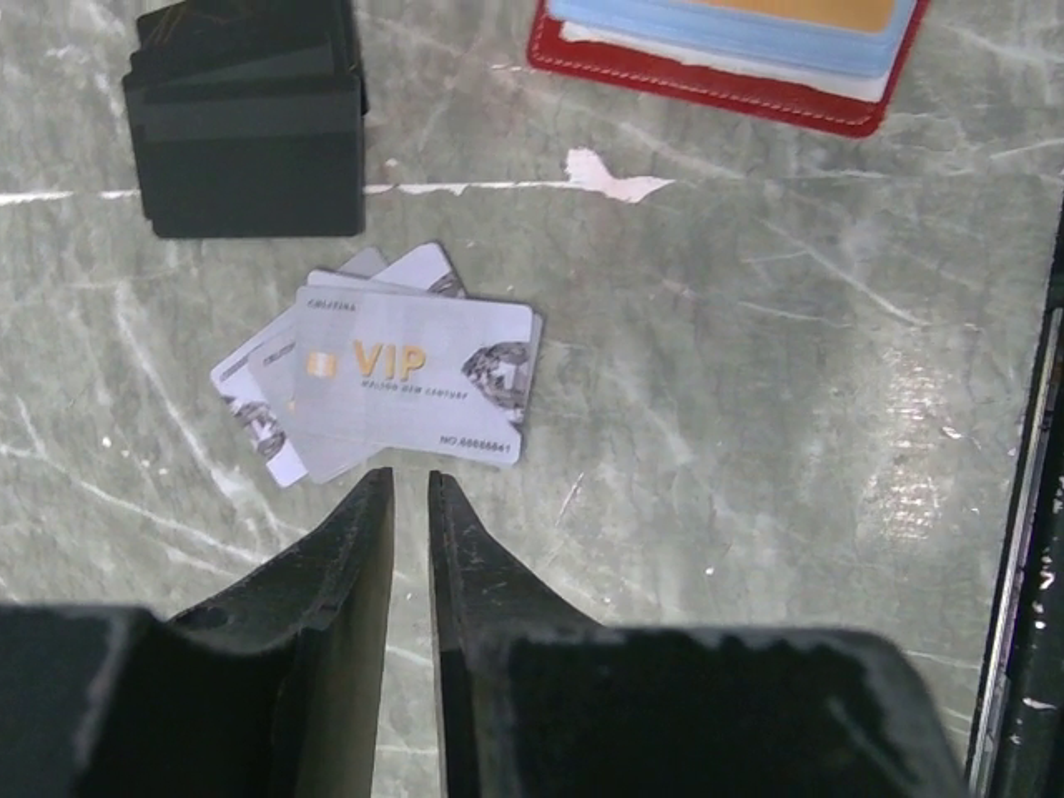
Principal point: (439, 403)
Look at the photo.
<question>x, y, z in centimeters of the gold VIP card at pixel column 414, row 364 relative to the camera (x right, y up, z backward)?</question>
<answer>(-0.9, 1.3, -25.1)</answer>
